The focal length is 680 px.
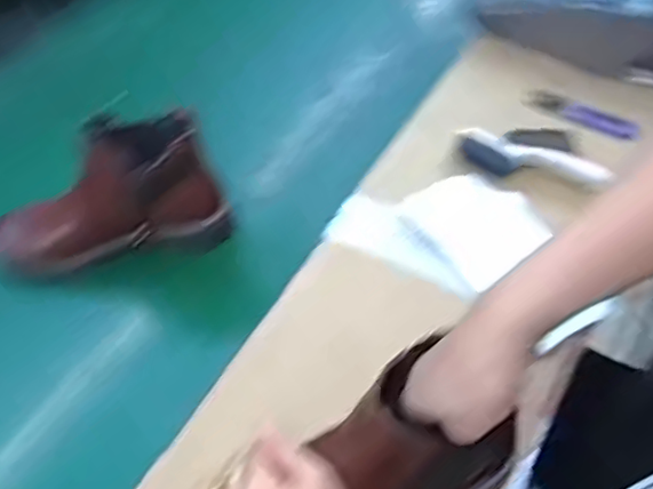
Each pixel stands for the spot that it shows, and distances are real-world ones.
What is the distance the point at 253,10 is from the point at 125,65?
0.983 ft

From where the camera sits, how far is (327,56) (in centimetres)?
140.2

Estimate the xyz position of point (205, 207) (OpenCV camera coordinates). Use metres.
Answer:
(-0.121, -0.037, 0.681)

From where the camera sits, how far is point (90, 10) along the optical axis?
1.404 meters

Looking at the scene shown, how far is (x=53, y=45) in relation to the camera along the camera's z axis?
1400 mm

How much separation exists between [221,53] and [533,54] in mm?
808

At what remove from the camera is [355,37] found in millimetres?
1364

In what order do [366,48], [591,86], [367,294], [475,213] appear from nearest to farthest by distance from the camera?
[367,294], [475,213], [591,86], [366,48]

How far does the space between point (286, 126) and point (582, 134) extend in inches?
32.86

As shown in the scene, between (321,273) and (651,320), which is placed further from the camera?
(651,320)

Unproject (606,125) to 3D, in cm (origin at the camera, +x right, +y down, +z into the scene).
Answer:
(30.7, -13.1, 74.0)

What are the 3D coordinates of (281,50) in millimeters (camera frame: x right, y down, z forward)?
(-94, -407, 1429)

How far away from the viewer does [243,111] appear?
148.5 cm

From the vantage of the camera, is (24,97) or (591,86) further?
(24,97)

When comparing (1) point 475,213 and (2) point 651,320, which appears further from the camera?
(2) point 651,320

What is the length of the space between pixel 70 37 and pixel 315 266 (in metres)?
1.051

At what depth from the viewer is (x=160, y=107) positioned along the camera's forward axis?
4.865 feet

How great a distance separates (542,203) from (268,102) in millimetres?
899

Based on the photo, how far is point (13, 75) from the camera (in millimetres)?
1385

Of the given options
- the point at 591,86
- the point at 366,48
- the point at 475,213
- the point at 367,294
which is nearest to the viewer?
the point at 367,294

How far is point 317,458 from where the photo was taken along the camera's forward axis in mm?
446

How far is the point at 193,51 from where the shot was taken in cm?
145.1

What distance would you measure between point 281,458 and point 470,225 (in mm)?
311
